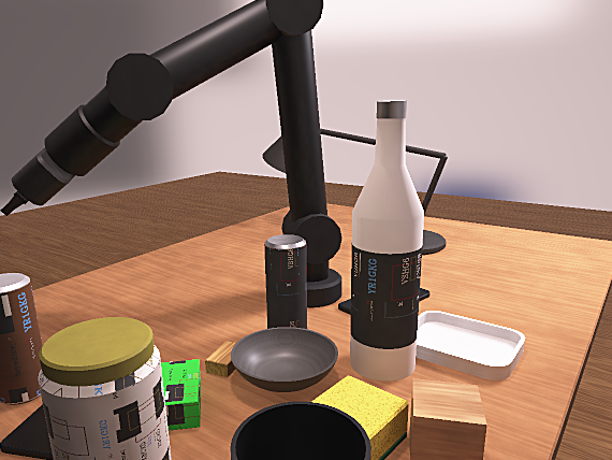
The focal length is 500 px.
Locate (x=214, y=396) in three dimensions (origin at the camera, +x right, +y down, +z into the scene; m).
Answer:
(-0.099, 0.180, 0.529)

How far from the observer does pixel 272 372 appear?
567mm

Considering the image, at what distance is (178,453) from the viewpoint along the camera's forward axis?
1.455 feet

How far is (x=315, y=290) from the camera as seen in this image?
28.96 inches

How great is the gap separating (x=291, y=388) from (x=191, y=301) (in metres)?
0.32

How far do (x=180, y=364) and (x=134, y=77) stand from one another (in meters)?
0.32

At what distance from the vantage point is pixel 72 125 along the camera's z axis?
57.8 cm

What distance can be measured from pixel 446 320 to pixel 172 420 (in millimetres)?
391

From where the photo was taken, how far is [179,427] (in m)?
0.47

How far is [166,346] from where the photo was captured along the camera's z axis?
2.077 feet

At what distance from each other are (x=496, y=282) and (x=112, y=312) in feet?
2.03

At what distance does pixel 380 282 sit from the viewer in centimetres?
52.7

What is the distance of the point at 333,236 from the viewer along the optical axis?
72.9 centimetres

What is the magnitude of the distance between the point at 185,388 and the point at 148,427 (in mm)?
146

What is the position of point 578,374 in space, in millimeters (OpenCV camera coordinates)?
(306, 163, 573)

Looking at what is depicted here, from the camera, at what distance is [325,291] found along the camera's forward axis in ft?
2.43

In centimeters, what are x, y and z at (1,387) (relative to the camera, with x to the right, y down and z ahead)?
(-32.0, 16.6, 50.1)
